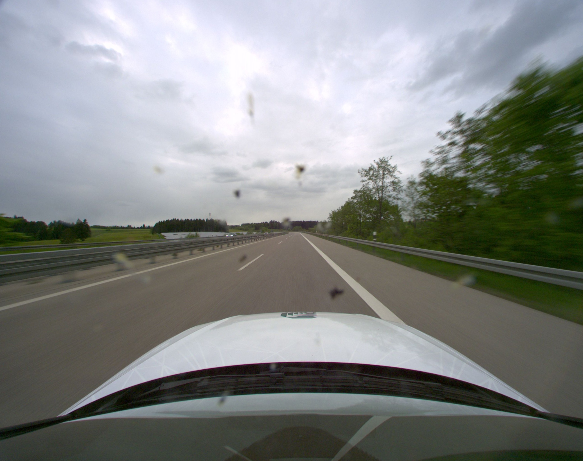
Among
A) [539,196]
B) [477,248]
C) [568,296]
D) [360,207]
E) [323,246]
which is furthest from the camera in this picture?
[360,207]

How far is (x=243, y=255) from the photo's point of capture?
46.2 feet

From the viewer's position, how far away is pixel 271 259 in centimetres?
1193

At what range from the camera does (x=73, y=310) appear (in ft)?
14.0

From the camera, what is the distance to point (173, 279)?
7.12 meters

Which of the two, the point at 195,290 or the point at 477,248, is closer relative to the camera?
the point at 195,290

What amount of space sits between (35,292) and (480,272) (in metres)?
12.8

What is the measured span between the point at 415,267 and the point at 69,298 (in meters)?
10.7

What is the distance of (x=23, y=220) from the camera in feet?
79.3

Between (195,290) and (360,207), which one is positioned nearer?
(195,290)

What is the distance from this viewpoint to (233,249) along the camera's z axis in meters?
19.0

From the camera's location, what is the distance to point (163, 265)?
9.93 meters

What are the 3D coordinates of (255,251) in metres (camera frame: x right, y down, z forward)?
(-3.03, 1.68, 16.53)

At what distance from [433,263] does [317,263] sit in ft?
17.0

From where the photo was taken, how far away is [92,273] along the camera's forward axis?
8.53 m

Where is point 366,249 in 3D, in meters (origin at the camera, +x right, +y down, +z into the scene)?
(5.51, 1.51, 16.88)

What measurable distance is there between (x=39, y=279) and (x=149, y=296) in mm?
5343

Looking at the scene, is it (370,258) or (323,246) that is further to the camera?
(323,246)

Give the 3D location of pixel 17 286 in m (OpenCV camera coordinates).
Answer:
(-8.33, 1.71, 6.54)

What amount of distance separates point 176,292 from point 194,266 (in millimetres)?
4346

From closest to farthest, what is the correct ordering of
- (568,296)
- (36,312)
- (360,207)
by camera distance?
(36,312) < (568,296) < (360,207)

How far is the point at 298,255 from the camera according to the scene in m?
13.4

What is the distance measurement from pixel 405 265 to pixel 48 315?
1066 cm
